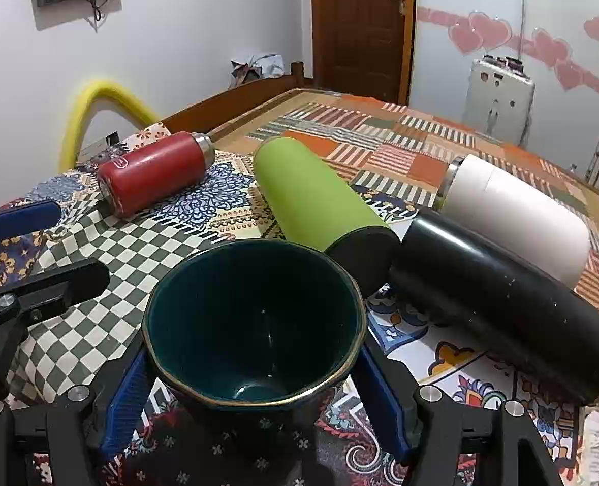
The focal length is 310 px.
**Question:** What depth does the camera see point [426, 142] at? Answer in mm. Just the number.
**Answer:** 915

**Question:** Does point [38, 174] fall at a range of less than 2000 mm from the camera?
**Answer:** yes

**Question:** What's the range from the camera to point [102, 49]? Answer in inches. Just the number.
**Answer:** 37

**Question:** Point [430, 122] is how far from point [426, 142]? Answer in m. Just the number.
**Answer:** 0.24

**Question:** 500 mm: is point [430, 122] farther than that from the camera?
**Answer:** yes

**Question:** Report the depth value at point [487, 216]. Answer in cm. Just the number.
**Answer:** 20

